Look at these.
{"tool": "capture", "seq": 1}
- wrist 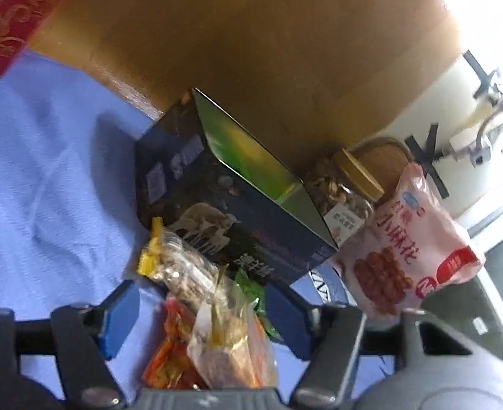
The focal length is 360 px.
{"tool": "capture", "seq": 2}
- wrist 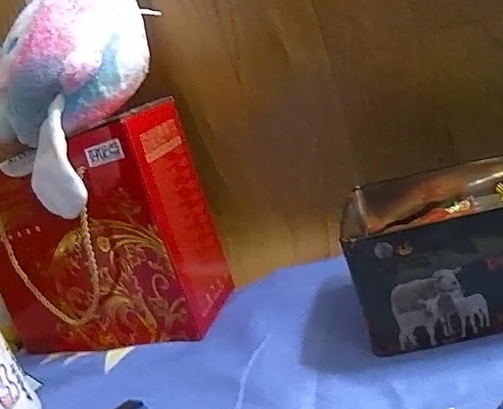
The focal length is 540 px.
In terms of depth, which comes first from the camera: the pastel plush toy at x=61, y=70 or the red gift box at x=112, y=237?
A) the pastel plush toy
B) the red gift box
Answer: A) the pastel plush toy
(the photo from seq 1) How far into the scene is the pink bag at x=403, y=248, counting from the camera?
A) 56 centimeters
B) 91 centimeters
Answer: A) 56 centimeters
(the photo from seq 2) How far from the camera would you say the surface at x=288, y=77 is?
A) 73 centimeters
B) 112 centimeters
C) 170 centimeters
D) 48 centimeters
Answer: D) 48 centimeters
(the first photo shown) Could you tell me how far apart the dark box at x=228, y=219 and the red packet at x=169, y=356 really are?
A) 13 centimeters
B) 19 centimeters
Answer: A) 13 centimeters
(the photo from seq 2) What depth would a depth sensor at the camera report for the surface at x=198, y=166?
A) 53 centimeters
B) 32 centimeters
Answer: A) 53 centimeters
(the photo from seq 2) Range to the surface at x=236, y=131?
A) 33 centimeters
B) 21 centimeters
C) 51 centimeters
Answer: C) 51 centimeters
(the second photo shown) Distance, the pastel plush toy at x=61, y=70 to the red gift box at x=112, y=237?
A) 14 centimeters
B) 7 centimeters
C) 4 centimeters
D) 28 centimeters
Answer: A) 14 centimeters
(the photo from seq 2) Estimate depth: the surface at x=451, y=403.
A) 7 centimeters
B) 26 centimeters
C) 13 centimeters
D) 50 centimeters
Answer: B) 26 centimeters
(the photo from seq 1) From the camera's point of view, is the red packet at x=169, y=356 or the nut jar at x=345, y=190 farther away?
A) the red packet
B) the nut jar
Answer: B) the nut jar
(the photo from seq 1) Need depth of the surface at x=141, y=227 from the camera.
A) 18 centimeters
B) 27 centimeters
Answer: B) 27 centimeters
